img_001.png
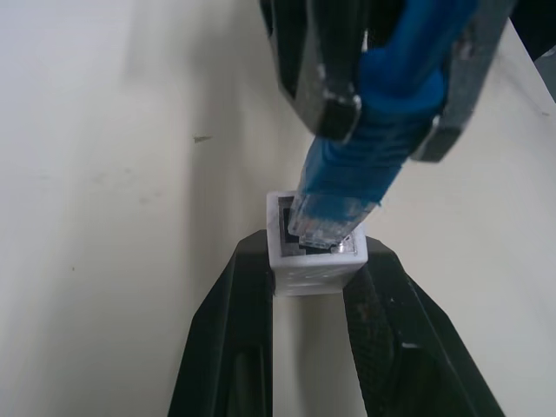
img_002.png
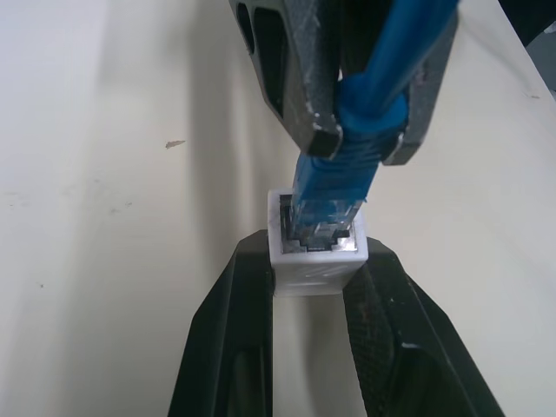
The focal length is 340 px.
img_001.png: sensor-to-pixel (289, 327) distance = 92mm.
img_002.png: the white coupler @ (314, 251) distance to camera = 75mm.
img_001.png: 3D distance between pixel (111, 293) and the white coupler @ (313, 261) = 60mm.
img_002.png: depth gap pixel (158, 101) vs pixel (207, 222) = 24mm.
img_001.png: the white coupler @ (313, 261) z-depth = 73mm.
